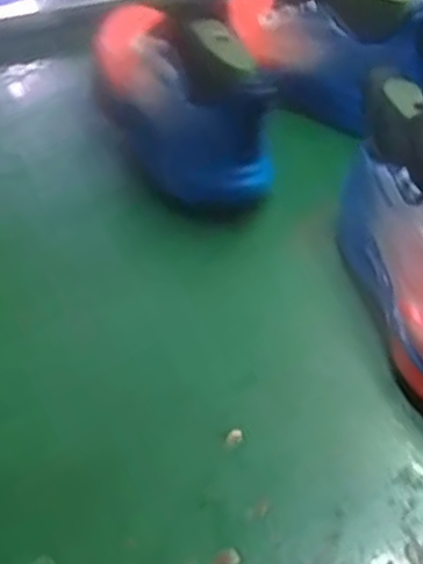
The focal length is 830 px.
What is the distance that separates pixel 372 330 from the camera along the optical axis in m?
0.556

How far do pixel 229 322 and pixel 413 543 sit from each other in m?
0.210

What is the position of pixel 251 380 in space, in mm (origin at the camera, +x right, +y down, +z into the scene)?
(26, 62, 538)

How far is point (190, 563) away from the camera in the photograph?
0.438 metres

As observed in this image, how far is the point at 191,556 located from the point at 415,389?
0.539 ft

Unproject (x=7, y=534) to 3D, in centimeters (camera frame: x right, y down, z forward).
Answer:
(-10.8, 13.4, 46.4)

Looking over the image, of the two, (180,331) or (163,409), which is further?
(180,331)

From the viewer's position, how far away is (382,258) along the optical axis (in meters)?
0.546

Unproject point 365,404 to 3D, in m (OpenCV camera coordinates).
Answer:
(0.094, 0.074, 0.508)

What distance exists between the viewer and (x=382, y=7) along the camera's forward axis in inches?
27.00

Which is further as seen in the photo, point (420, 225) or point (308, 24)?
point (308, 24)

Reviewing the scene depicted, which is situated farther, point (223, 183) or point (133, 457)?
point (223, 183)

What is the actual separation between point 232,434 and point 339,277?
0.162 meters

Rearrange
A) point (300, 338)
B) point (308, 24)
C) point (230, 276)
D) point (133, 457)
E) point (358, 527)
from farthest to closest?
1. point (308, 24)
2. point (230, 276)
3. point (300, 338)
4. point (133, 457)
5. point (358, 527)

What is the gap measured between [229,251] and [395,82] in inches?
7.38

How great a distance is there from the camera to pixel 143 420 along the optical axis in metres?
0.517

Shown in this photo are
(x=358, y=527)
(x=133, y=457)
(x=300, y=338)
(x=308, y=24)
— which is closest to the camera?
(x=358, y=527)

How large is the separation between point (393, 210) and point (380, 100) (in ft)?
0.273

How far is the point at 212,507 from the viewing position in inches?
18.26

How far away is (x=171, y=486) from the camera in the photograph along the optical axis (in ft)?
1.565

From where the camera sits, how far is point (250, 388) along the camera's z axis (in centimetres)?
53.3

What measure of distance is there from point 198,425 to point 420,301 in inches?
6.06

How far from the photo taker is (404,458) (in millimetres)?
472
